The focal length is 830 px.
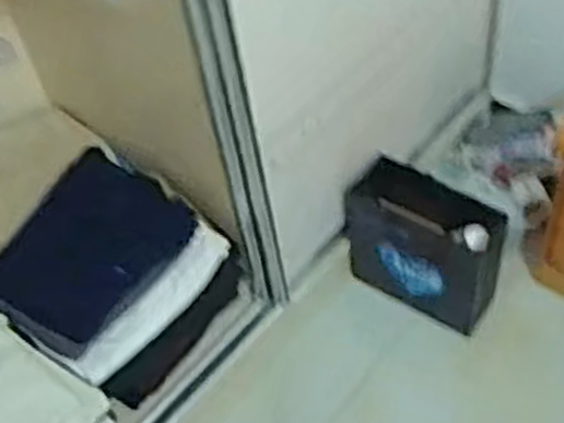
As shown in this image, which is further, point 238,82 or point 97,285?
point 97,285

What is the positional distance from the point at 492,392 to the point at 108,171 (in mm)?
987

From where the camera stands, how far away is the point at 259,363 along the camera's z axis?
1.868m

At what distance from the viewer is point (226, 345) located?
1.841 m

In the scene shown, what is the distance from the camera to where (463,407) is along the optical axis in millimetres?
1885

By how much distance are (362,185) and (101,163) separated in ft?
1.813

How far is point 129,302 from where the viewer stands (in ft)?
5.257

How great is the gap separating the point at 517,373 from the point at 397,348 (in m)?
0.290

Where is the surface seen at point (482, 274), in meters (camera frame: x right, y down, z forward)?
(0.433, 0.137, 1.742)

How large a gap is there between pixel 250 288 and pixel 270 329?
10.8 centimetres

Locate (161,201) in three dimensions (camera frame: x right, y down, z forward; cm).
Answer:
(-23.2, -1.7, 167.7)

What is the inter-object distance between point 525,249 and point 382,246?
38.9 cm

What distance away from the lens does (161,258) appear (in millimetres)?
1640

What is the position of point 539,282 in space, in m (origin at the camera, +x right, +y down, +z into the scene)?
(0.620, 0.172, 1.929)

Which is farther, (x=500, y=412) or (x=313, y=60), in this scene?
(x=500, y=412)

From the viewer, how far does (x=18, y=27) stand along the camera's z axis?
73.50 inches

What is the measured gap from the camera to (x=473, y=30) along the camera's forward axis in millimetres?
2004

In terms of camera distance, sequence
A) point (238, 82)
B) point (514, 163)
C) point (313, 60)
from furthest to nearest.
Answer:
point (514, 163) → point (313, 60) → point (238, 82)

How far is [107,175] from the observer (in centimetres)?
170.5

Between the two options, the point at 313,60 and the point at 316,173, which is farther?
the point at 316,173

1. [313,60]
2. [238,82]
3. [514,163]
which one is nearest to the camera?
[238,82]

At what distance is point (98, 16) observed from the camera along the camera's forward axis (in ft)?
6.166

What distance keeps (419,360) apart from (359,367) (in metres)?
0.144
